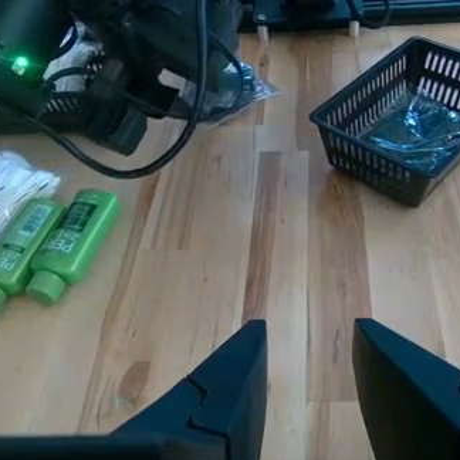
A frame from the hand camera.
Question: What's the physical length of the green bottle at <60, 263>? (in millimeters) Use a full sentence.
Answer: The actual length of the green bottle at <60, 263> is close to 100 mm.

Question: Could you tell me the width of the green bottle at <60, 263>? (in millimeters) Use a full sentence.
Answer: The width of the green bottle at <60, 263> is 36 mm.

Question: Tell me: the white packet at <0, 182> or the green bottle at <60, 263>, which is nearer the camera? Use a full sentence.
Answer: Measured from the camera, the closer of the white packet at <0, 182> and the green bottle at <60, 263> is the green bottle.

